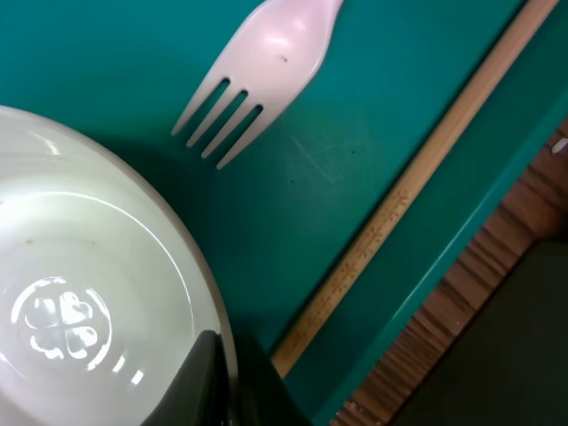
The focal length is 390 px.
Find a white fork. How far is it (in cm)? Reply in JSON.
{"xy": [269, 60], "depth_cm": 10.8}
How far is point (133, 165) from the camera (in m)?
0.12
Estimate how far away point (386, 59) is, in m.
0.11
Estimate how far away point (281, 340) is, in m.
0.12
